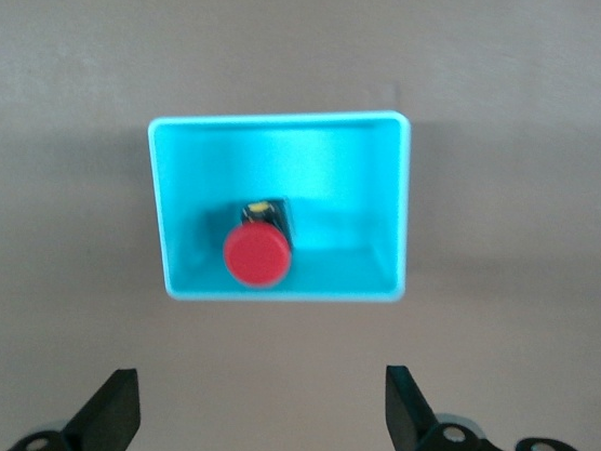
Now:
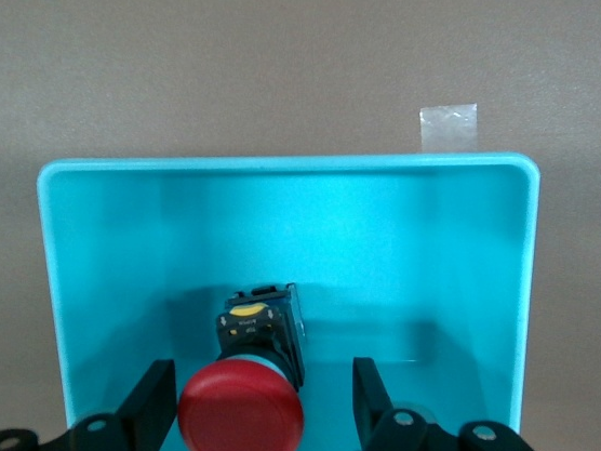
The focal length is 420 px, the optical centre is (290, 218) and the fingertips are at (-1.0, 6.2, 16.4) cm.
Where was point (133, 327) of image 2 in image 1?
[190, 221]
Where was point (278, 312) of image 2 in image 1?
[277, 208]
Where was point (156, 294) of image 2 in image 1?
[200, 205]
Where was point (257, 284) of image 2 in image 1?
[264, 199]
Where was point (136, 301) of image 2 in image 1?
[191, 206]
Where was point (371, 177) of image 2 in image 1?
[331, 130]
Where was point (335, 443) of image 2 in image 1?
[311, 281]
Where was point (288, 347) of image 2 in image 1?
[282, 226]
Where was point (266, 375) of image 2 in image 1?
[270, 230]
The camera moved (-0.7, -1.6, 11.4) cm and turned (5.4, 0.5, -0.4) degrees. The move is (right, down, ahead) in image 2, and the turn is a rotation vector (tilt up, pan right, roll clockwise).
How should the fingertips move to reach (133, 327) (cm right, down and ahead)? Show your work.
Match in image 1: (190, 221)
Lens distortion: small
Corrected for the turn = (190, 221) rotated by (-5.4, -0.5, 0.4) degrees = (185, 260)
Parallax in y = 260 - 327 = -67 px
Pixels from centre = 260 - 218 = 42 px
Depth = (focal length · move down - pixels from centre · move ahead) / parallax = (420 · (-1.6) - 42 · 11.4) / (-67) = (-672 - 478.8) / (-67) = -1150.8 / (-67) = 17.2 cm
Right of the camera = (x - centre x) · depth / focal length = (133 - 290) · 17.2 / 420 = -6.4 cm
Down from the camera = (y - centre y) · depth / focal length = (327 - 218) · 17.2 / 420 = 4.5 cm
Offset = (right, down, depth) - fingertips = (-6.4, 4.5, 17.2) - (-1.0, 6.2, 16.4) = (-5.4, -1.7, 0.8) cm
Between the fingers? no
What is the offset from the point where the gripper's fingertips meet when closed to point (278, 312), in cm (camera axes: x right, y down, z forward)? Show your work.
Match in image 1: (277, 208)
Lens distortion: small
Corrected for the turn = (277, 208) rotated by (-5.4, -0.5, 0.4) degrees = (273, 248)
Parallax in y = 248 - 312 = -64 px
Pixels from centre = 248 - 218 = 30 px
Depth = (focal length · move down - pixels from centre · move ahead) / parallax = (420 · (-1.6) - 30 · 11.4) / (-64) = (-672 - 342) / (-64) = -1014 / (-64) = 15.8 cm
Right of the camera = (x - centre x) · depth / focal length = (278 - 290) · 15.8 / 420 = -0.5 cm
Down from the camera = (y - centre y) · depth / focal length = (312 - 218) · 15.8 / 420 = 3.5 cm
Offset = (right, down, depth) - fingertips = (-0.5, 3.5, 15.8) - (-1.0, 6.2, 16.4) = (0.5, -2.7, -0.6) cm
Between the fingers? no
